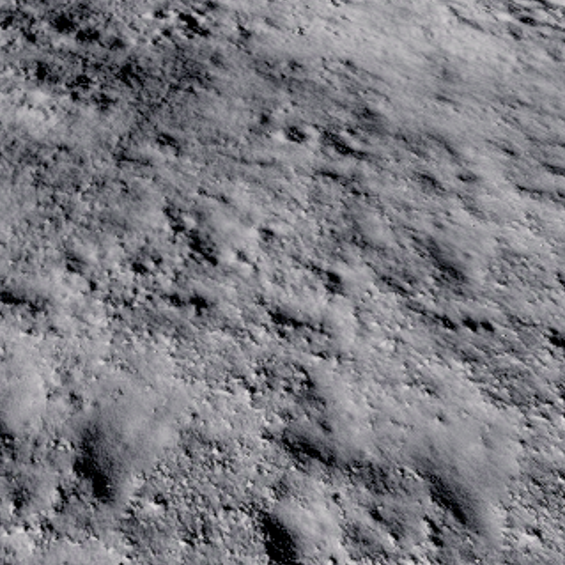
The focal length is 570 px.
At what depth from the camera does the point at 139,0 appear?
1994 cm

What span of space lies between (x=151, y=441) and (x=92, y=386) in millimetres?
1258

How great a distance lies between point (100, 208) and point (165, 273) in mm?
2358

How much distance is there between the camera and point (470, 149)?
11910 mm

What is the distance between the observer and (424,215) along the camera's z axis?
10.2m

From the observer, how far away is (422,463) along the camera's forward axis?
6.54m

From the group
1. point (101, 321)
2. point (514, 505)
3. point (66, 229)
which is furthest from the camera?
point (66, 229)

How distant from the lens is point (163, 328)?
8.61m

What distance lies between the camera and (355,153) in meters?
12.0

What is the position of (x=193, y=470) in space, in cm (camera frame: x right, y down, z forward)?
(-97, 218, 684)

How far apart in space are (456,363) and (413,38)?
12827mm

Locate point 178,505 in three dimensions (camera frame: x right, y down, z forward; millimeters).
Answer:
(-1093, 2468, 6537)

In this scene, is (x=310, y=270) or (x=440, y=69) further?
(x=440, y=69)

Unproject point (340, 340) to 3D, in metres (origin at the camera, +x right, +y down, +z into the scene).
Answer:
(0.88, 0.84, 8.11)

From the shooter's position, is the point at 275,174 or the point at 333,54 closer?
the point at 275,174

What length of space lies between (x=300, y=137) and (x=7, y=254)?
237 inches

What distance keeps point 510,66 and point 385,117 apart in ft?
16.4

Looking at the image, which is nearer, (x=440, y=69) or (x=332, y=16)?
(x=440, y=69)

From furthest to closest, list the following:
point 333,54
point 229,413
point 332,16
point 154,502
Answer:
point 332,16, point 333,54, point 229,413, point 154,502

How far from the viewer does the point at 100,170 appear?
39.4 feet

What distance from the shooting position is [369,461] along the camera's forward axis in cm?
664

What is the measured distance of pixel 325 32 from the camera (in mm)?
17448

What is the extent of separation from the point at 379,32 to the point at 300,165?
26.8ft
